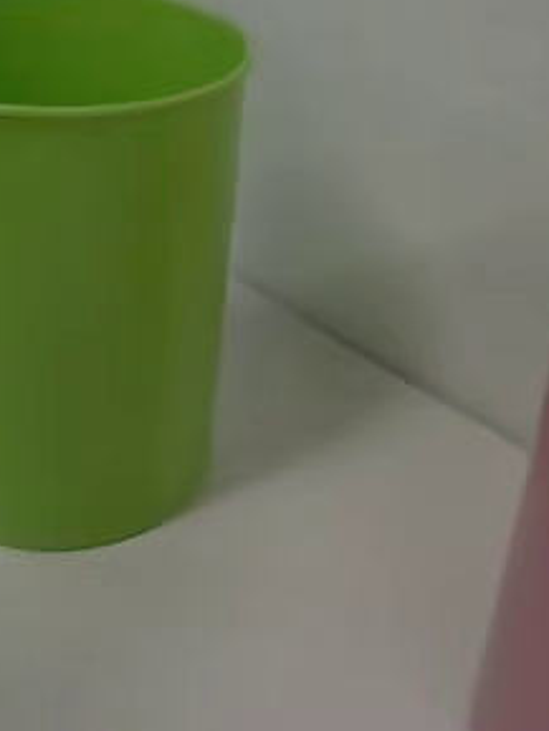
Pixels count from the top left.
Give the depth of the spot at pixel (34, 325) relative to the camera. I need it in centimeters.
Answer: Around 39.5 cm
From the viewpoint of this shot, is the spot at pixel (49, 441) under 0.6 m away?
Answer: Yes
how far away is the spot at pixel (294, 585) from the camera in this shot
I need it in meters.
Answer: Around 0.470 m
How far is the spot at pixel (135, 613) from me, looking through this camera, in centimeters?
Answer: Around 45.0 cm
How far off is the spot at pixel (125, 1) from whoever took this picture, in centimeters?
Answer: Around 46.1 cm
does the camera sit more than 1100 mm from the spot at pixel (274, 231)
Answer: No
